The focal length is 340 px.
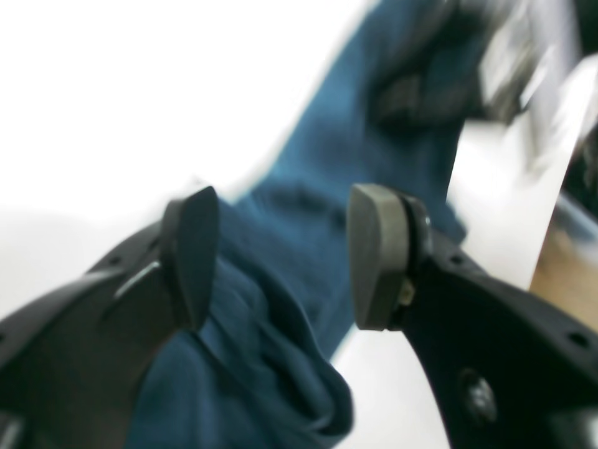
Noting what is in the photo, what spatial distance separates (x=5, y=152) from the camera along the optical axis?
0.641 ft

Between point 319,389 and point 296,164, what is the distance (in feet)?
0.507

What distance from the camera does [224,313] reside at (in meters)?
0.217

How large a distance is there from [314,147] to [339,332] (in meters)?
0.136

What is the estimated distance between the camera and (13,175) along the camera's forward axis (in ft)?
0.640

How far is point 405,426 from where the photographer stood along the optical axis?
0.804ft

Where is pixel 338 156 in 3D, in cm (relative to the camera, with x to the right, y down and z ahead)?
(3.0, -5.2, 26.1)

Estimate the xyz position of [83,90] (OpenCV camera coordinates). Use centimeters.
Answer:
(-13.6, -8.4, 21.0)

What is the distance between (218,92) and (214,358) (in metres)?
0.178

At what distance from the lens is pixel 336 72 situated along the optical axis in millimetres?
268

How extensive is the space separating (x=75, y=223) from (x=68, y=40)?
0.117m

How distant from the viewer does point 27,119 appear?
200 mm

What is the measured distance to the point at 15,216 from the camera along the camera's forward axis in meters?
0.193

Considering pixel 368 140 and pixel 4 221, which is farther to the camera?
pixel 368 140

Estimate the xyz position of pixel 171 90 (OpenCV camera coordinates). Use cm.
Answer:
(-8.6, -9.0, 22.6)

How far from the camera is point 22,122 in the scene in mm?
199

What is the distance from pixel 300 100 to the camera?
25.4 centimetres

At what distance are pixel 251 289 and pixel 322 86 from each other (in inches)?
6.40

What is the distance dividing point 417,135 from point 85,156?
0.245 metres

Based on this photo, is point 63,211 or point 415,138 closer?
point 63,211
